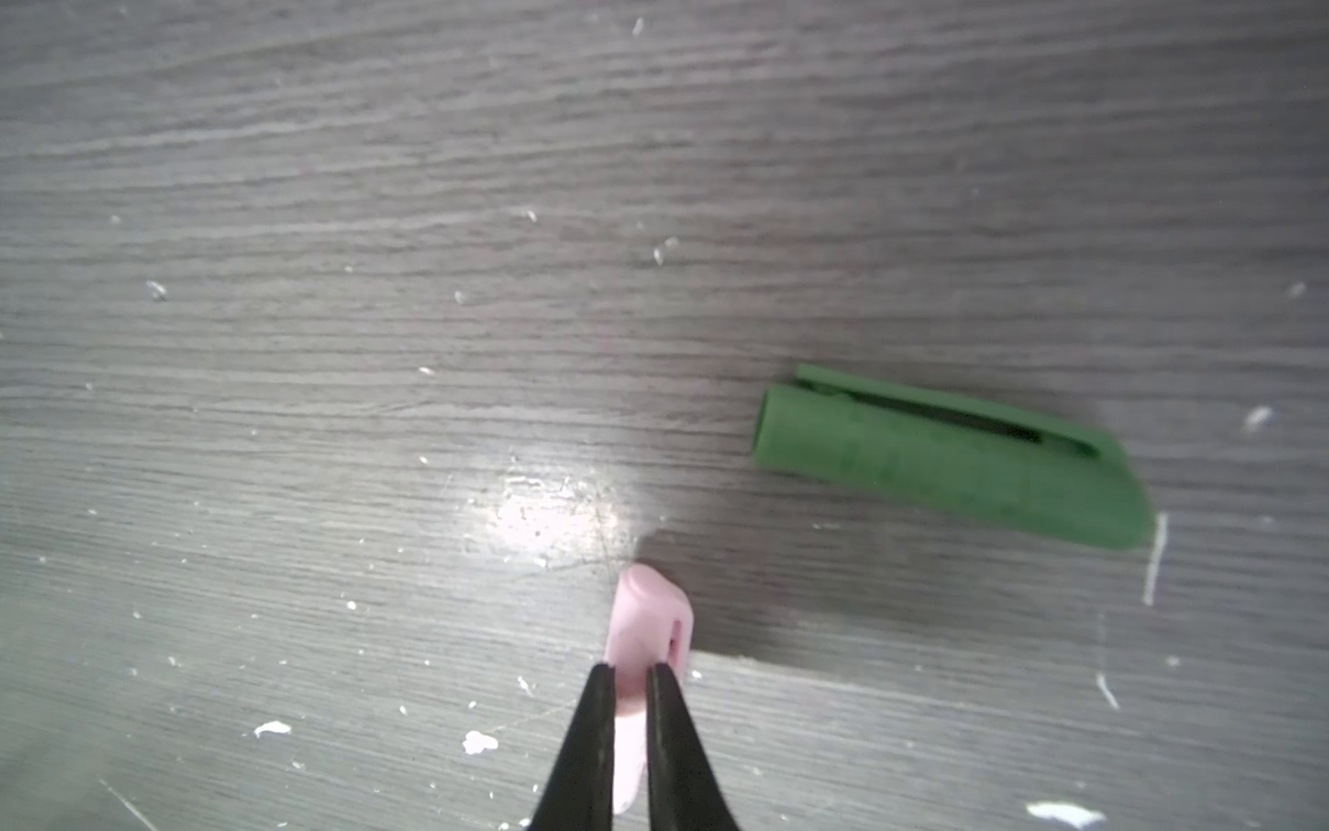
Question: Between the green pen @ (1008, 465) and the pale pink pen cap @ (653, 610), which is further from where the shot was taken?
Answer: The pale pink pen cap, it's more distant.

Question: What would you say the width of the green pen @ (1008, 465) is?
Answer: Looks like 1.7 centimeters.

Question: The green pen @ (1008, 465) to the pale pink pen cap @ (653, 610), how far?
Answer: About 6.6 centimeters, straight-line.

